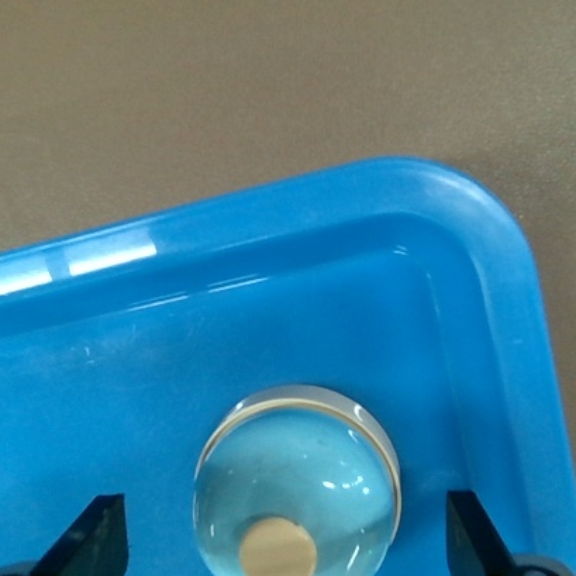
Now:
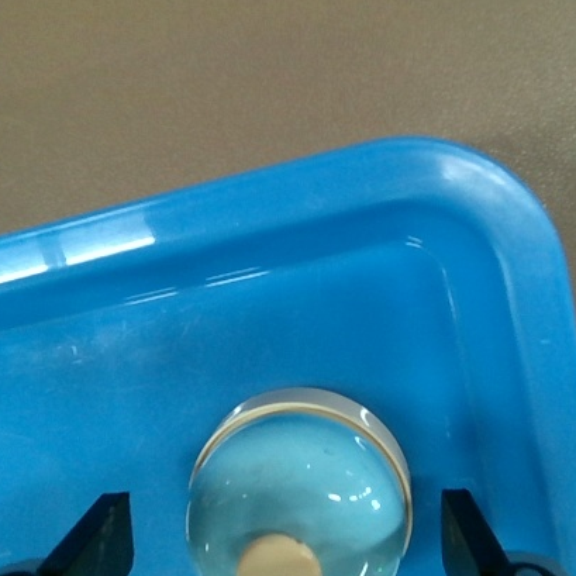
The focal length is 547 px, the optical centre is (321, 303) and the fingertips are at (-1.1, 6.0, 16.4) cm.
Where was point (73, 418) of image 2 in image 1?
[86, 415]
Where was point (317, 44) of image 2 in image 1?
[311, 68]
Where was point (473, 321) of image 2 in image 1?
[454, 323]
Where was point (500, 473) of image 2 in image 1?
[481, 463]
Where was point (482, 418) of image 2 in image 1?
[463, 412]
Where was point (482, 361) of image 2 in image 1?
[464, 359]
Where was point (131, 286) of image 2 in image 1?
[137, 293]
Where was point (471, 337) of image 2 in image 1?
[453, 337]
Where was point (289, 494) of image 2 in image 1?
[287, 481]
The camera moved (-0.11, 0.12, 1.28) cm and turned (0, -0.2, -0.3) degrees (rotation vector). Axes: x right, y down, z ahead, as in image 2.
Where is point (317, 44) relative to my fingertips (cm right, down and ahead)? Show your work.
In image 1: (311, 68)
Lens distortion: small
Corrected for the turn = (311, 68) rotated by (0, 0.2, 0.3) degrees = (314, 68)
Disparity in y = 68 - 44 = 24 px
Pixels from centre = 68 - 303 = -235 px
Depth = (focal length * move down - pixels from centre * move ahead) / disparity = (547 * 0.12 - (-235) * 1.28) / 24 = (65.64 - (-300.8)) / 24 = 366.44 / 24 = 15.3 cm
Right of the camera = (x - centre x) * depth / focal length = (317 - 321) * 15.3 / 547 = -0.1 cm
Down from the camera = (y - centre y) * depth / focal length = (44 - 303) * 15.3 / 547 = -7.2 cm
Offset = (right, down, depth) - fingertips = (-0.1, -7.2, 15.3) - (-1.1, 6.0, 16.4) = (1.0, -13.2, -1.1) cm
Between the fingers? no
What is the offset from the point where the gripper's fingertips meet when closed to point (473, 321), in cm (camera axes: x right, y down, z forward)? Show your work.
In image 1: (454, 323)
Lens distortion: small, but the parallax is too slight for a reliable depth
Estimated depth: about 14.4 cm
Right of the camera = (x - centre x) * depth / focal length = (473 - 321) * 14.4 / 547 = 4.0 cm
Down from the camera = (y - centre y) * depth / focal length = (321 - 303) * 14.4 / 547 = 0.5 cm
Offset = (right, down, depth) - fingertips = (4.0, 0.5, 14.4) - (-1.1, 6.0, 16.4) = (5.1, -5.5, -2.0) cm
Between the fingers? no
